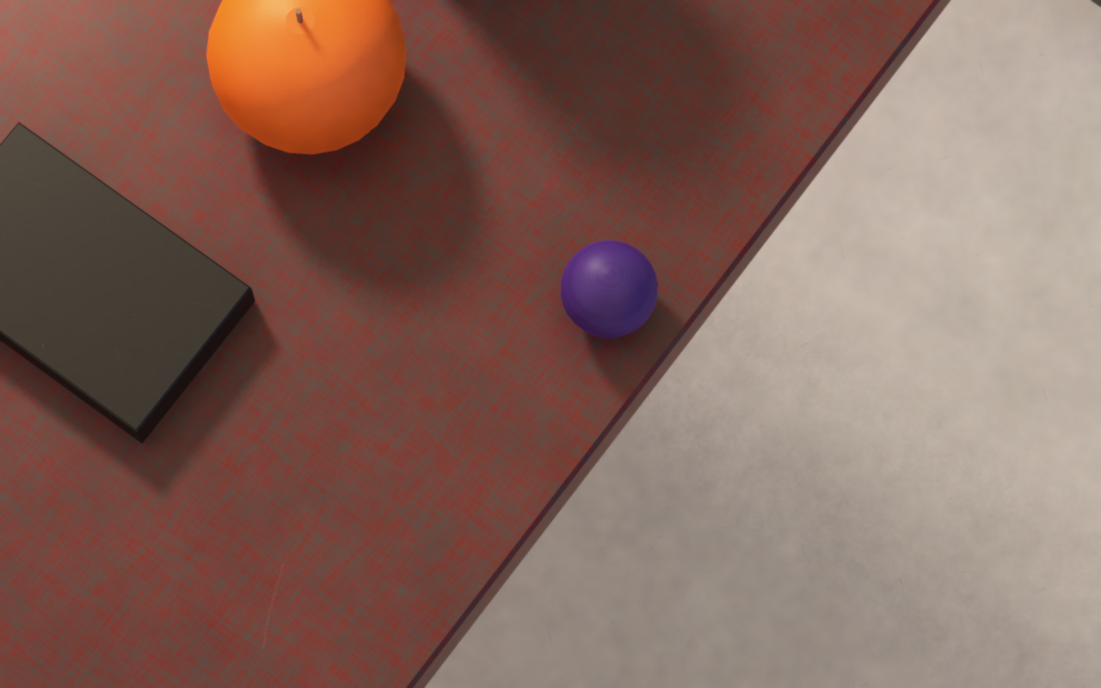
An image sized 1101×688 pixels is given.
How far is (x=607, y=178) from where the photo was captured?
139.4 cm

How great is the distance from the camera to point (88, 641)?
4.393 feet

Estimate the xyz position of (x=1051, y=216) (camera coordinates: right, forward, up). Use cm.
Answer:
(33.0, 220.0, 8.4)

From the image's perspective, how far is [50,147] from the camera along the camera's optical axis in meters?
1.377

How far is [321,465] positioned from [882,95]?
944mm

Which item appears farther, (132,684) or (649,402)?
(649,402)

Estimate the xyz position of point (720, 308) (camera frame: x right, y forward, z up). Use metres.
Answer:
(0.111, 2.182, 0.023)

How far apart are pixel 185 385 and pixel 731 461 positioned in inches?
32.84

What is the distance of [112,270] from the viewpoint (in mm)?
1362

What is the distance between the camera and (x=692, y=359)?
217.2cm

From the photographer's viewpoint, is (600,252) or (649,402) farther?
(649,402)

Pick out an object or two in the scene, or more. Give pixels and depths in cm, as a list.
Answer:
- ball (609,289): 134.0 cm

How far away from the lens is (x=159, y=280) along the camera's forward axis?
1.361 metres

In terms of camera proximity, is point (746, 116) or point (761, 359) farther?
point (761, 359)

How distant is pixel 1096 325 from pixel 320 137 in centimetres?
94.4

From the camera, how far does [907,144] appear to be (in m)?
2.214

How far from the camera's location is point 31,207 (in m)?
1.370

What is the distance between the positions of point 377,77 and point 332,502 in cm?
17.3
